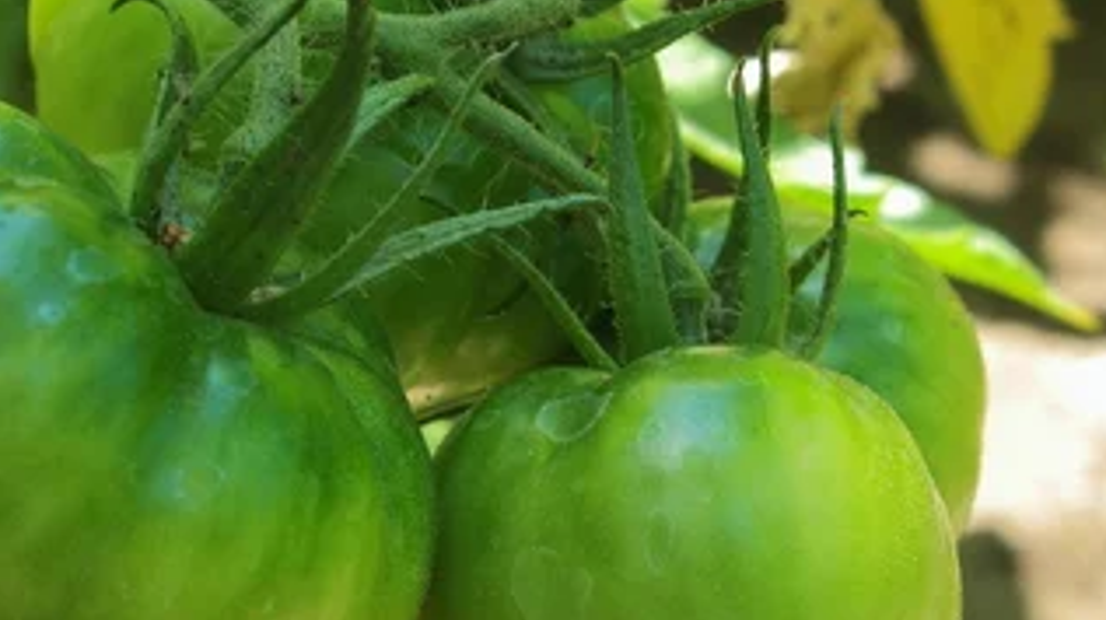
- depth from camera for the tomato calyx @ (x=299, y=166)
a) 9.5 cm
b) 21.6 cm
c) 32.4 cm
d) 14.3 cm
- c) 32.4 cm
- how far away is the large green tomato @ (x=36, y=464) from the camera in this shot
a) 32.6 cm
b) 9.2 cm
c) 17.3 cm
d) 4.9 cm
- a) 32.6 cm
- Need depth of the cluster of green tomatoes from the camera.
a) 76.2 cm
b) 34.1 cm
c) 51.0 cm
d) 113.8 cm
- b) 34.1 cm
